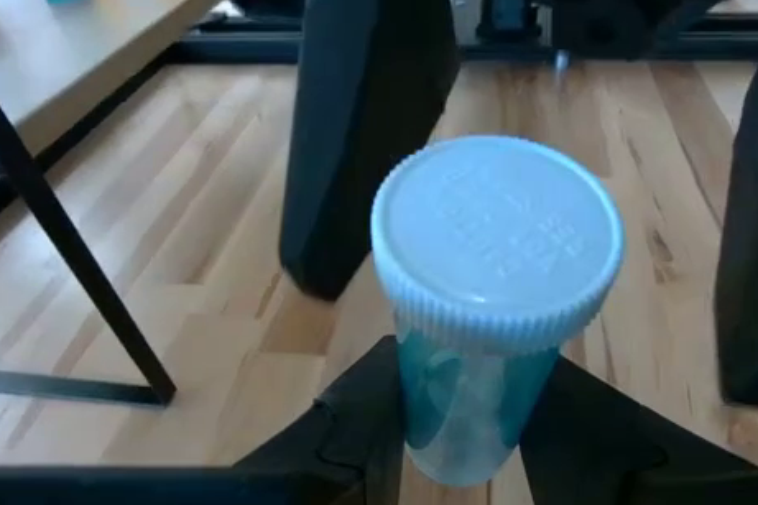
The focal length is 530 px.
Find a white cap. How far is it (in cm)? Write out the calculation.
Position in the image: (499, 234)
Edge pixels: (372, 245), (622, 245)
Size in the image = 622 - 372 = 250 px
Physical size ≈ 2.8 cm
Depth = focal length * physical size / size in the image = 530 * 2.8 / 250 = 5.9 cm
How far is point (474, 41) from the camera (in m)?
0.514
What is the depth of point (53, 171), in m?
0.424
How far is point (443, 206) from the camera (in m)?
0.063
